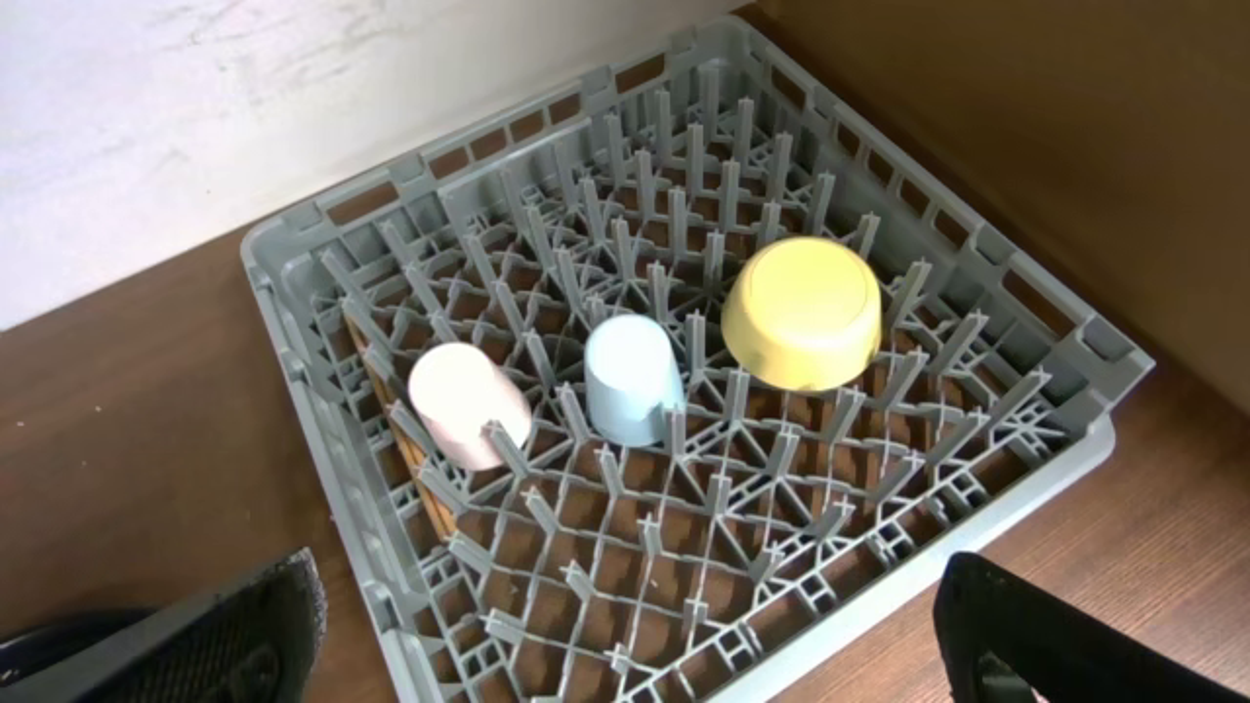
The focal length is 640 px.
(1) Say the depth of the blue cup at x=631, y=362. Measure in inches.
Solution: Somewhere near 16.3 inches.
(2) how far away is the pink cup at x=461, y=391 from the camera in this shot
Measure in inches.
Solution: Close to 16.4 inches.
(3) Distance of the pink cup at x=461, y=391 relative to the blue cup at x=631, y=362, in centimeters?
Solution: I'd say 11.3 centimeters.
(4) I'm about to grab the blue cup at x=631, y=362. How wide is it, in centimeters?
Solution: 6.4 centimeters
